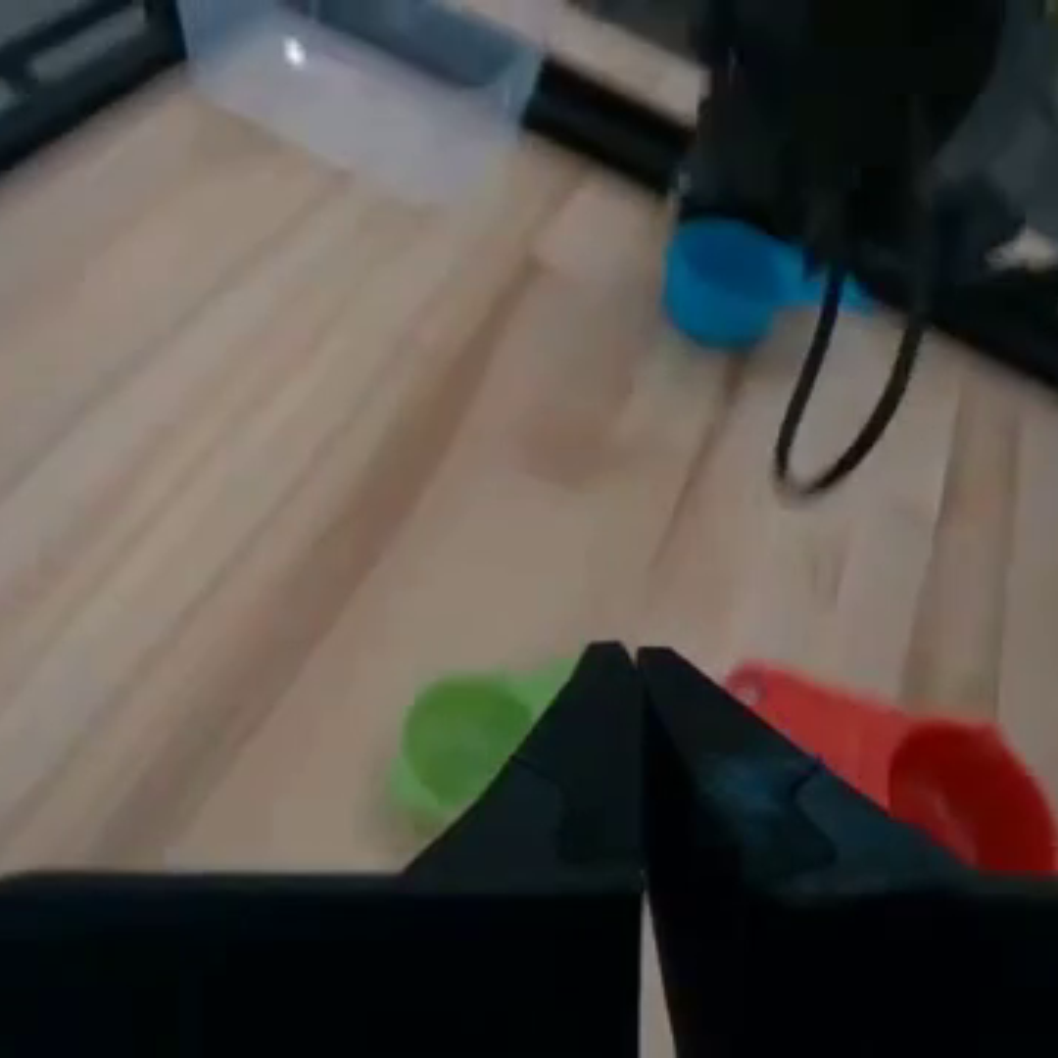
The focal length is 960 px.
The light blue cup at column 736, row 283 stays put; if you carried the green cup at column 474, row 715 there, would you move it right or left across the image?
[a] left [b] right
[b]
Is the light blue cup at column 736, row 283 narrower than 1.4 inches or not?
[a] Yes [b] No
[b]
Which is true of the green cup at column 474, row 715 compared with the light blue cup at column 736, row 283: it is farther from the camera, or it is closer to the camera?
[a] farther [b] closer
[b]
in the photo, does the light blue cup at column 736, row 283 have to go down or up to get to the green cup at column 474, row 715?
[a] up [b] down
[b]
